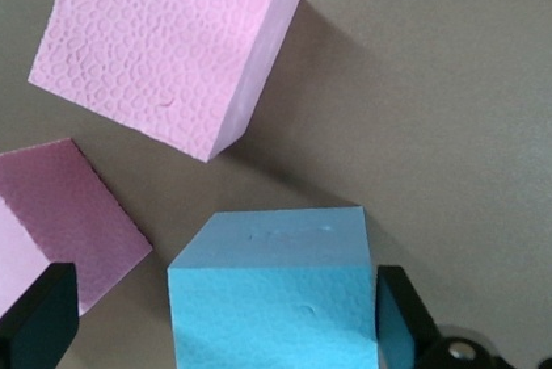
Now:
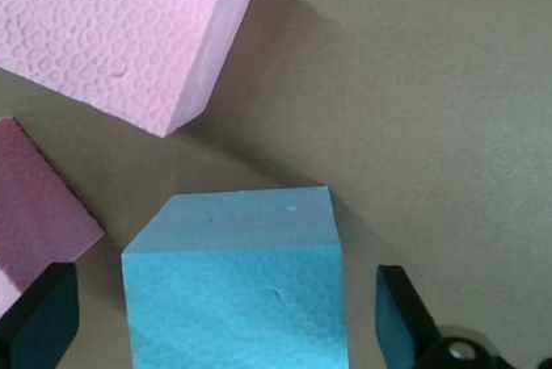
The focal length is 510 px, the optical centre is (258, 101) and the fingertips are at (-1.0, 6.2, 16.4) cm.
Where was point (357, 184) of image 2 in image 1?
[391, 205]
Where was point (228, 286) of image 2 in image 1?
[265, 302]
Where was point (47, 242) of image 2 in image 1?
[102, 257]
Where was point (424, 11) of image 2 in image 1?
[455, 38]
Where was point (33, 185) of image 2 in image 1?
[89, 203]
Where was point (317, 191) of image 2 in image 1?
[352, 211]
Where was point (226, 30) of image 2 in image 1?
[264, 60]
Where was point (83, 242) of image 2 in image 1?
[133, 257]
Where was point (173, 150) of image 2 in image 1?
[215, 171]
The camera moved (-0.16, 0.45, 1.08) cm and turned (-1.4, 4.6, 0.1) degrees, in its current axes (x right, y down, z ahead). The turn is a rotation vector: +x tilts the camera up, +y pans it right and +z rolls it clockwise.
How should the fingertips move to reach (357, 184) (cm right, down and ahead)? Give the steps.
Match in image 1: (391, 205)
Lens distortion: small
Corrected for the turn = (391, 205) rotated by (1.4, -4.6, -0.1) degrees = (348, 190)
Shift in x = 348 - 357 = -9 px, too small to triangulate
Depth by eye ≈ 19.1 cm
Right of the camera = (x - centre x) * depth / focal length = (357 - 258) * 19.1 / 510 = 3.7 cm
Down from the camera = (y - centre y) * depth / focal length = (184 - 101) * 19.1 / 510 = 3.1 cm
Offset = (right, down, depth) - fingertips = (3.7, 3.1, 19.1) - (-1.0, 6.2, 16.4) = (4.7, -3.1, 2.7) cm
Would the fingertips close on that exact spot? no
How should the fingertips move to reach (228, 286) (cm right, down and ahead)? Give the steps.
Match in image 1: (265, 302)
Lens distortion: small
Corrected for the turn = (265, 302) rotated by (1.4, -4.6, -0.1) degrees = (224, 288)
Shift in x = 224 - 228 = -4 px, too small to triangulate
Depth by eye ≈ 13.1 cm
Right of the camera = (x - centre x) * depth / focal length = (228 - 258) * 13.1 / 510 = -0.8 cm
Down from the camera = (y - centre y) * depth / focal length = (286 - 101) * 13.1 / 510 = 4.8 cm
Offset = (right, down, depth) - fingertips = (-0.8, 4.8, 13.1) - (-1.0, 6.2, 16.4) = (0.2, -1.4, -3.3) cm
Would the fingertips close on that exact spot? maybe
